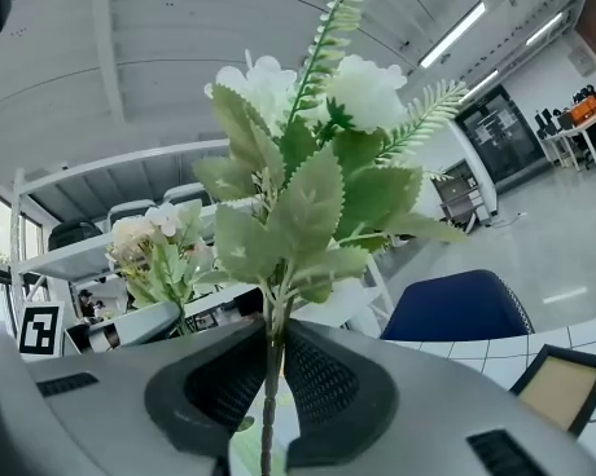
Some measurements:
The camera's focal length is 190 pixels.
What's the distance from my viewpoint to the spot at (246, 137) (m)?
0.09
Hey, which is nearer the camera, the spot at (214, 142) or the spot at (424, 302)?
spot at (424, 302)
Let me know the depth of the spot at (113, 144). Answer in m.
1.30
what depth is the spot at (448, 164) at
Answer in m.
3.16
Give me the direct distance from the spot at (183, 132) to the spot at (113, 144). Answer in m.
0.75
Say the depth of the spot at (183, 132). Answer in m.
1.72
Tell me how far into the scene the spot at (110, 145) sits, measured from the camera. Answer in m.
1.30
